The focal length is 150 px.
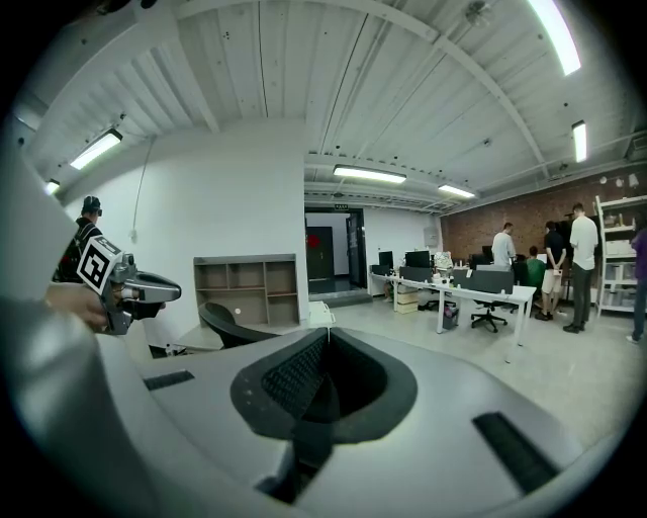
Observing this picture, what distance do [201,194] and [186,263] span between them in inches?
27.24

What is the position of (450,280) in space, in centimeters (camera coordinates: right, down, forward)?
(187.8, 39.1, 191.2)

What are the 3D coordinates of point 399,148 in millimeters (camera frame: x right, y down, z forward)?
(1204, -1734, 2045)

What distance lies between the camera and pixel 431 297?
3.623m

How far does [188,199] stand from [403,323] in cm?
364.1

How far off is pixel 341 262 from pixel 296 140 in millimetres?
3902

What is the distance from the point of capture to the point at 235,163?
128.9cm

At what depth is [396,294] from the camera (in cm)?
321.6

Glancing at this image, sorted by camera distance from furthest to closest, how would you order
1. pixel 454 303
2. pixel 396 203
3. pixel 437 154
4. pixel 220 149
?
pixel 396 203 > pixel 454 303 > pixel 437 154 > pixel 220 149

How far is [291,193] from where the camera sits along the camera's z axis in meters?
1.384

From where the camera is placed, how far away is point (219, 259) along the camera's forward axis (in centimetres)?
119.4

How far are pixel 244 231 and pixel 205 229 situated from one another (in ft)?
1.309

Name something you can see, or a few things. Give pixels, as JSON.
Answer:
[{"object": "chair", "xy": [224, 322]}]

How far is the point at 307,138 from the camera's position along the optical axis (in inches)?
73.04

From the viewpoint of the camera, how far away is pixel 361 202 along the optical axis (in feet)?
13.541

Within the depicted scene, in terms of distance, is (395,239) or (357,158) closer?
(357,158)

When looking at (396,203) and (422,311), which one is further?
(396,203)

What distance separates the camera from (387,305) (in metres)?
3.727
